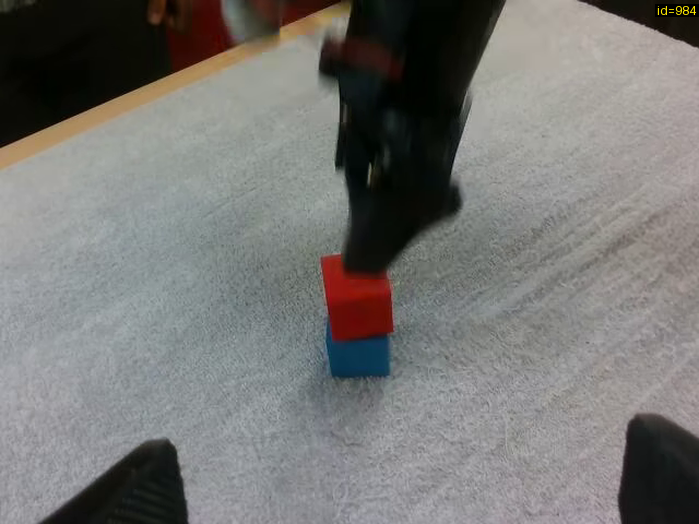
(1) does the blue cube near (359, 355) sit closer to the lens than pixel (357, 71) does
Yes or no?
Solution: No.
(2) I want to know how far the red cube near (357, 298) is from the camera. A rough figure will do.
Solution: Approximately 15in.
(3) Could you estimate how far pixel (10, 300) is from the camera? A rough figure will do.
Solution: Approximately 20in.
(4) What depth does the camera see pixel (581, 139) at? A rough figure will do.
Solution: Approximately 23in.
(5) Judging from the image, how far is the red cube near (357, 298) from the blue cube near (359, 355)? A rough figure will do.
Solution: Approximately 2in.
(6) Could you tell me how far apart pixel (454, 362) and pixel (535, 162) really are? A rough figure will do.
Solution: Approximately 9in.
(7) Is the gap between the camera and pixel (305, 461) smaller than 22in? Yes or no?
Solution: Yes.
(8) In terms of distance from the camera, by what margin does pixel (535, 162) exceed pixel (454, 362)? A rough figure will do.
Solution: Approximately 5in.
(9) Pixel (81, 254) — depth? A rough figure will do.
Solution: Approximately 21in.
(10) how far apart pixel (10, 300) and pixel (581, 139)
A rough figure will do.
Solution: Approximately 19in.
